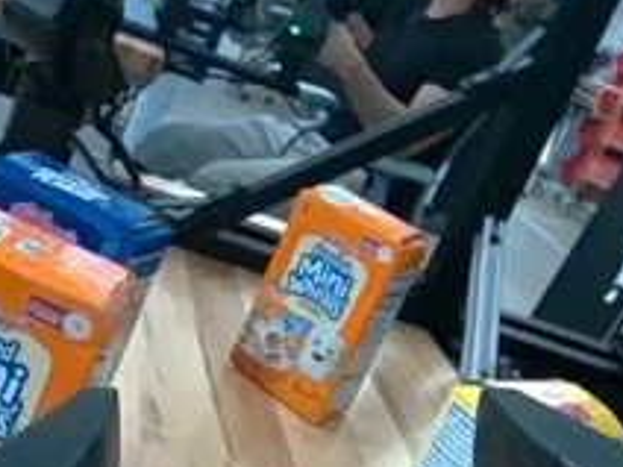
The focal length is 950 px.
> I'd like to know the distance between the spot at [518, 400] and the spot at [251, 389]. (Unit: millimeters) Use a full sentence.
The distance from the spot at [518, 400] to the spot at [251, 389] is 490mm.
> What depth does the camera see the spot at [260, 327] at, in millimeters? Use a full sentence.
Along the camera's viewing axis, the spot at [260, 327] is 590mm out.
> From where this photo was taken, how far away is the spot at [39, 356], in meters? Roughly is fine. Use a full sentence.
From where the picture was taken, the spot at [39, 356] is about 0.30m away.
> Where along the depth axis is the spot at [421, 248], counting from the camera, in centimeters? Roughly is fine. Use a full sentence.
From the lens, the spot at [421, 248] is about 56cm away.
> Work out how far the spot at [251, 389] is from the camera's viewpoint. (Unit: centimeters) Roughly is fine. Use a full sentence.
Looking through the camera, the spot at [251, 389] is about 58cm away.
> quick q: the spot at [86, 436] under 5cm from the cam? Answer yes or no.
no
